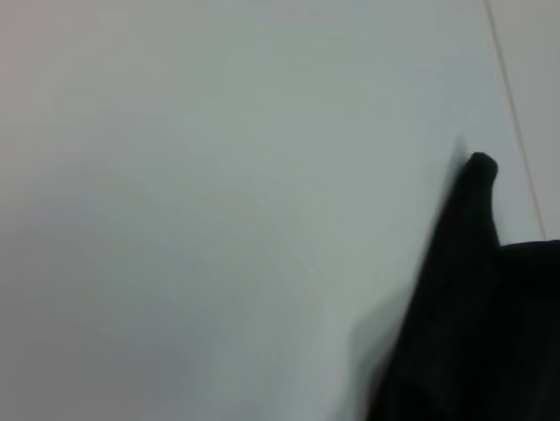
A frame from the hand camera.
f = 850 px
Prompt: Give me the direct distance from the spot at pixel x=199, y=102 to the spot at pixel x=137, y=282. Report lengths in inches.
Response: 1.8 in

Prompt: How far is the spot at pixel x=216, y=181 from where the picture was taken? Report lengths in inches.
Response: 7.2 in

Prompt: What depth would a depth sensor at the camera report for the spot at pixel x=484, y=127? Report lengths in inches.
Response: 14.1 in

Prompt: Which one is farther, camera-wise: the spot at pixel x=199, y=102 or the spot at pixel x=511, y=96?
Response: The spot at pixel x=511, y=96

